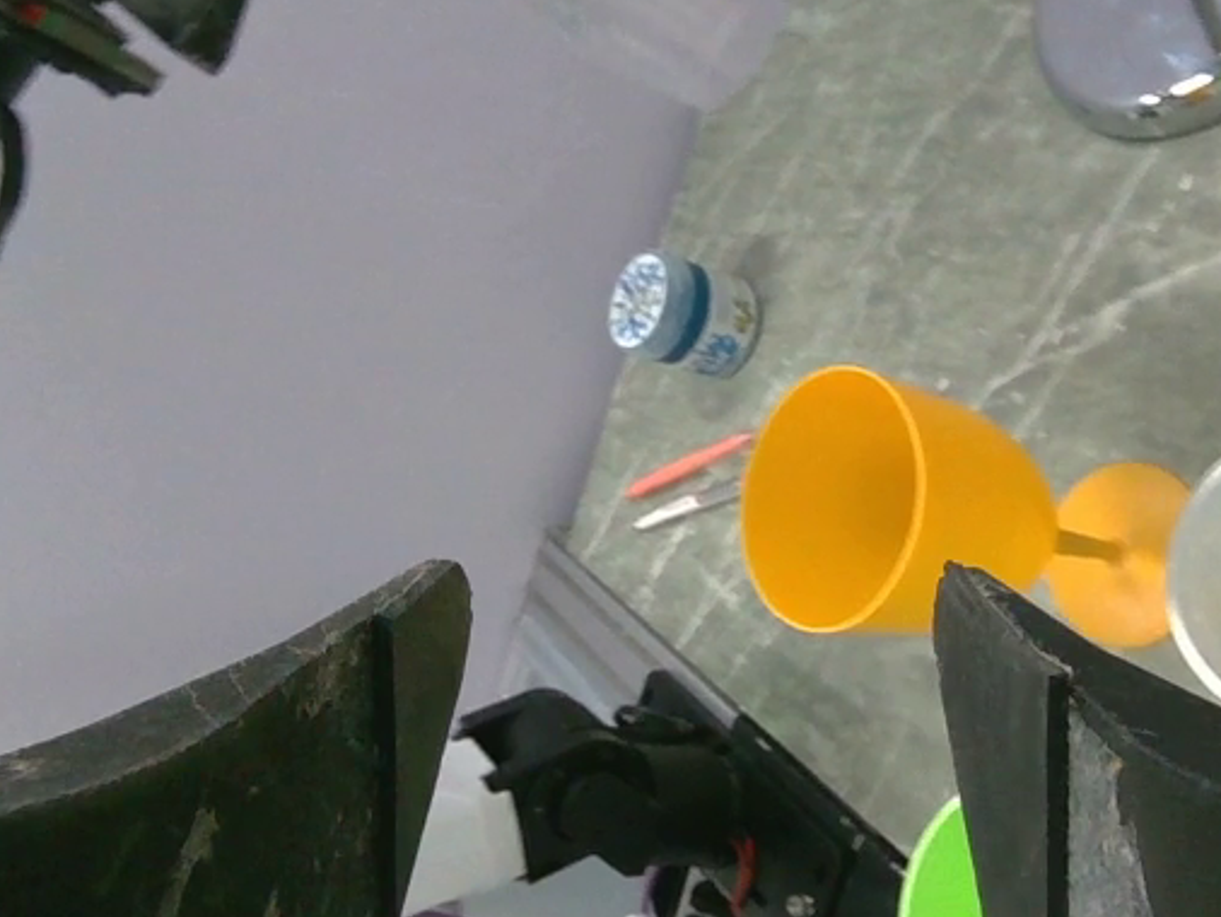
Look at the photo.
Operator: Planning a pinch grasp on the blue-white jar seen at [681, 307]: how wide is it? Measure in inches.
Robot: ~2.4 inches
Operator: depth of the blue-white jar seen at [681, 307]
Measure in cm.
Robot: ~61.4 centimetres
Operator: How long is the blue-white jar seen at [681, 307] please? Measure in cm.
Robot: ~9.3 centimetres
